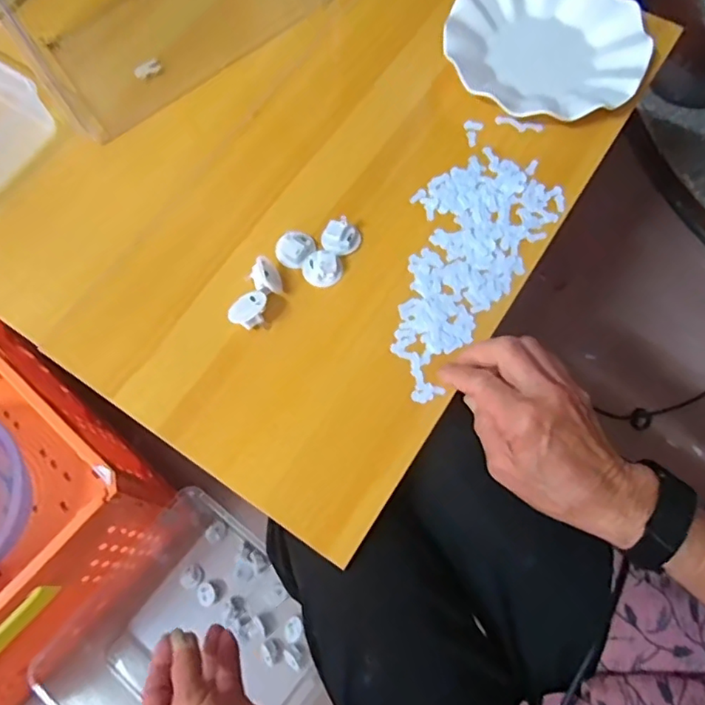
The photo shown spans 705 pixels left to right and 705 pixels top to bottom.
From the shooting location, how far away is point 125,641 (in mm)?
891

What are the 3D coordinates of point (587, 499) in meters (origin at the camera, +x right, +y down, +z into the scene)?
(0.145, 0.091, 0.354)

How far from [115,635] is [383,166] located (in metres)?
0.803

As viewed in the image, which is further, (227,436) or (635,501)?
(227,436)

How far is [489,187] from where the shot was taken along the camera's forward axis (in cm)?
50.3

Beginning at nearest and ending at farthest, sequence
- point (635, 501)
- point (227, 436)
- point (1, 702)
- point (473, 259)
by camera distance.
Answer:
point (635, 501) → point (227, 436) → point (473, 259) → point (1, 702)

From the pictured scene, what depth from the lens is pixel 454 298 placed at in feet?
1.531

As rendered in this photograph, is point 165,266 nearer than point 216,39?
Yes

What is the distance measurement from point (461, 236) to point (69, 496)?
0.770 metres

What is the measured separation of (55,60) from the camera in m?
0.579

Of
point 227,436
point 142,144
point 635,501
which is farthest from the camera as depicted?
point 142,144

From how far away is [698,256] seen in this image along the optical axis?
1059 millimetres

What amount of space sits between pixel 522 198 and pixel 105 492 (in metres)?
0.518

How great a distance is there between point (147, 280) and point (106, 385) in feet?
0.322

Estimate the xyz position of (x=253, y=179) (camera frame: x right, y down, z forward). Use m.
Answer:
(-0.089, -0.157, 0.520)

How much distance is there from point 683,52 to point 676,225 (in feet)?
1.019

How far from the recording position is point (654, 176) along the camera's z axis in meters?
1.093

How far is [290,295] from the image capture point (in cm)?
47.0

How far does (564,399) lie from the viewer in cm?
36.7

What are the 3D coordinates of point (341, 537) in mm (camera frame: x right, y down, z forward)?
(-8, 131, 406)

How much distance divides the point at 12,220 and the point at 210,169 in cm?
18.0

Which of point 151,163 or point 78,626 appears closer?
point 151,163

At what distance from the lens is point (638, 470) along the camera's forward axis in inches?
14.63
